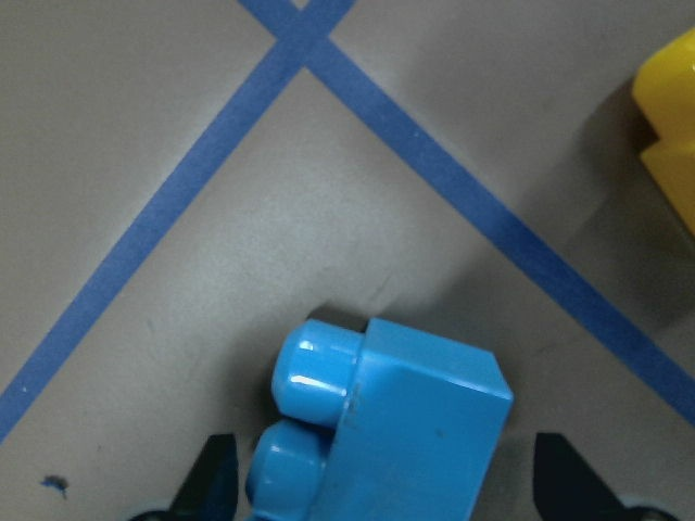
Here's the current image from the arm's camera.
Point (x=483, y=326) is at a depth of 5.8 in.
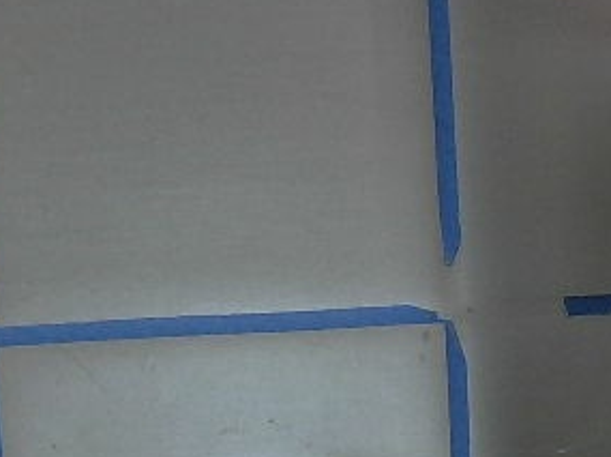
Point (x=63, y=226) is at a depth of 20.7 in.
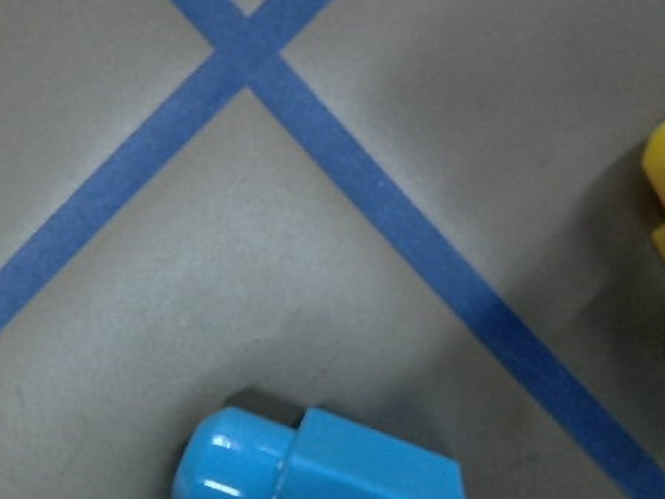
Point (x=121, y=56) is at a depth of 6.2 in.
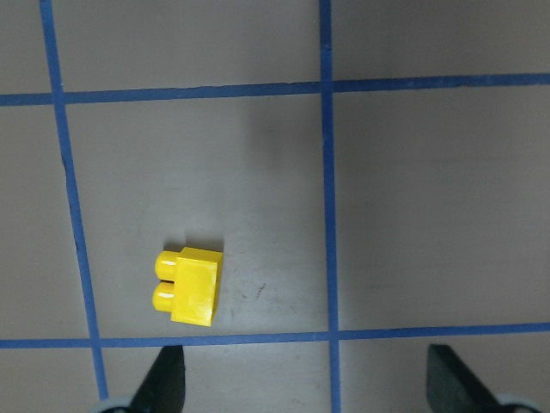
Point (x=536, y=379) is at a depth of 15.4 in.
